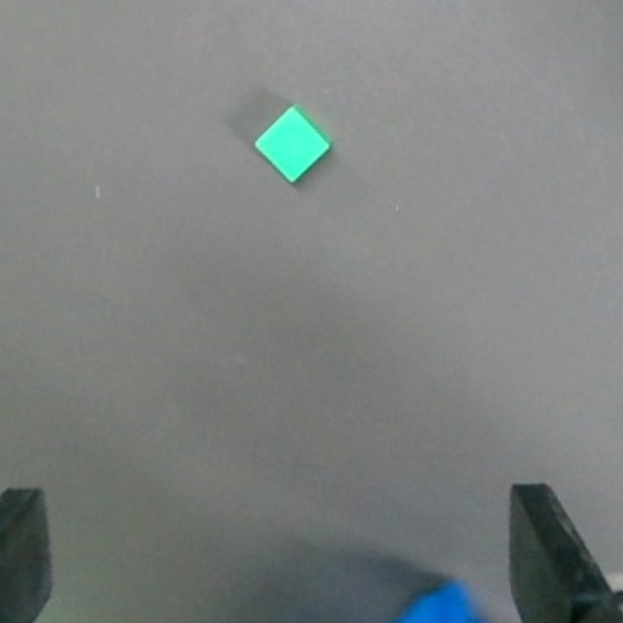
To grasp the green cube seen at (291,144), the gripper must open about 3.7cm.
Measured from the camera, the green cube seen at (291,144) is 51.8cm away.
